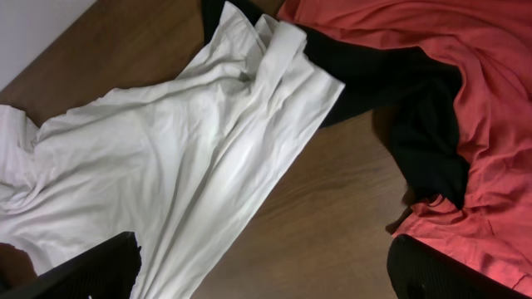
After spinning the image half a turn, is the white garment at column 160, row 162 on the right-hand side?
A) no
B) yes
B) yes
Hit the white garment at column 160, row 162 from its left side, as seen in the image: would it move toward the picture's middle?
A) no
B) yes
B) yes
Where, right or left, would the red garment at column 471, row 33 be in a top-bottom flipped copy of the picture?
A) right
B) left
A) right
